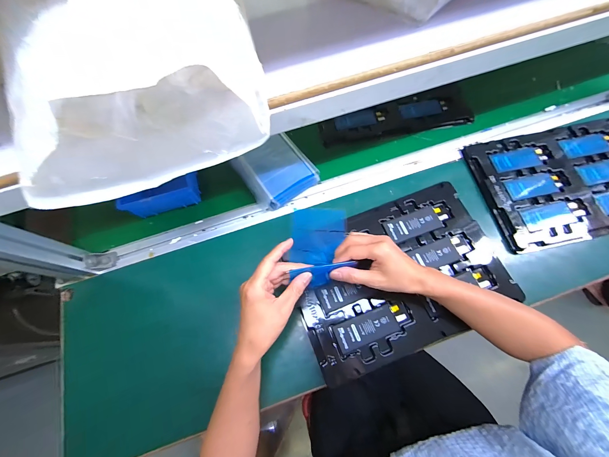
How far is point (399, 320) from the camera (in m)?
0.421
